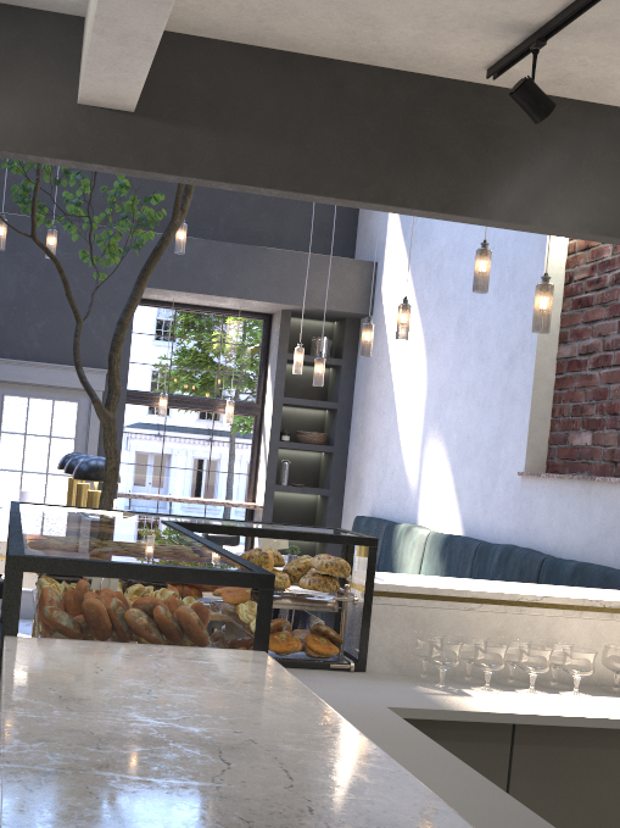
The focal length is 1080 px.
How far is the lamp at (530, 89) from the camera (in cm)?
355.7
